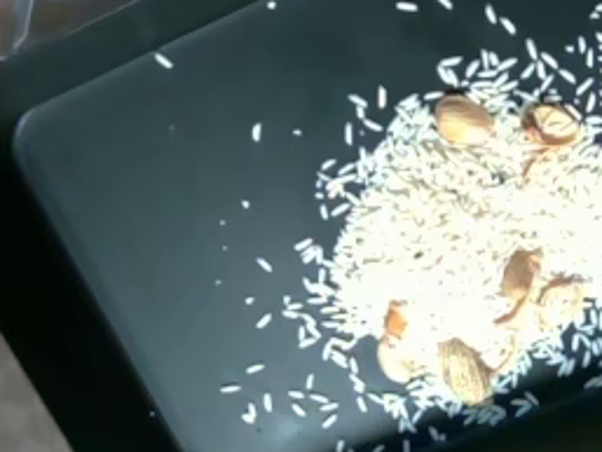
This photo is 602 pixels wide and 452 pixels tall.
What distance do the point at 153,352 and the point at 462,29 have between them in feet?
0.511

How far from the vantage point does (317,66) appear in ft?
0.806

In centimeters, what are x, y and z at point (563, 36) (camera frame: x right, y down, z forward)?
(8.2, -5.9, 23.0)

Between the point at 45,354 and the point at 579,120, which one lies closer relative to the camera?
the point at 579,120

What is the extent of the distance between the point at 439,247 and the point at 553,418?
7.6cm

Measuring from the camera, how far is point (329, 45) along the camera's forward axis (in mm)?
243

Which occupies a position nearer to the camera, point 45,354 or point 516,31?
point 516,31

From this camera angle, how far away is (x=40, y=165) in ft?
0.888

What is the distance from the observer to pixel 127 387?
0.282m

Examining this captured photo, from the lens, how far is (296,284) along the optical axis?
0.870 ft

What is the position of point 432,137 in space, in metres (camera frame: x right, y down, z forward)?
(0.043, -0.029, 0.243)

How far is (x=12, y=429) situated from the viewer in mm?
300

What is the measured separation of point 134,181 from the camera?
0.266 metres

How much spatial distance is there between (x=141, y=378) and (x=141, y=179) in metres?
0.074

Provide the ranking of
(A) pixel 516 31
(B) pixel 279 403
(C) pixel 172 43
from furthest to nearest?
(B) pixel 279 403 > (C) pixel 172 43 > (A) pixel 516 31

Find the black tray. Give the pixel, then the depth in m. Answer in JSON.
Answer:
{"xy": [12, 172], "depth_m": 0.270}

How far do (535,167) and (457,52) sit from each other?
4.4 cm

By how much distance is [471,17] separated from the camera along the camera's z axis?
9.19 inches
